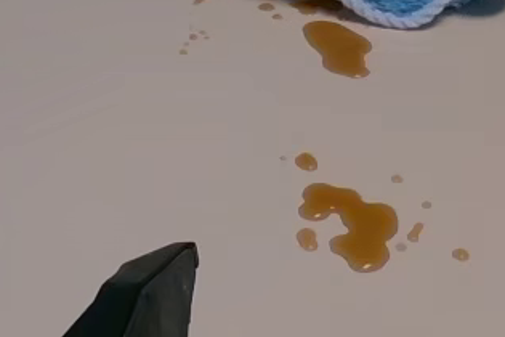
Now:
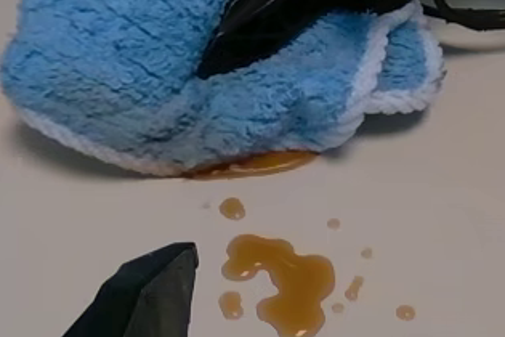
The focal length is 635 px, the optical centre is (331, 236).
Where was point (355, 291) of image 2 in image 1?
[415, 234]
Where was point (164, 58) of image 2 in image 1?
moved
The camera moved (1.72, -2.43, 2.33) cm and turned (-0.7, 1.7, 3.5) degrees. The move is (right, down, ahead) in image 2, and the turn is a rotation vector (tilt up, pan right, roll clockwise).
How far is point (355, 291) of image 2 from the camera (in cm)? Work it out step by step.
In image 1: (415, 234)
Lens distortion: small
Corrected for the turn = (415, 234) rotated by (0.7, -1.7, -3.5) degrees = (395, 222)
Disparity in y = 222 - 291 = -69 px
Pixels from centre = 222 - 236 = -14 px
Depth = (focal length * move down - pixels from centre * move ahead) / disparity = (635 * (-2.43) - (-14) * 2.33) / (-69) = (-1543.05 - (-32.62)) / (-69) = -1510.43 / (-69) = 21.9 cm
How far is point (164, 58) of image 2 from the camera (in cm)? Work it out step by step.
In image 1: it moved, so can't triangulate
Estimated depth: about 23.8 cm
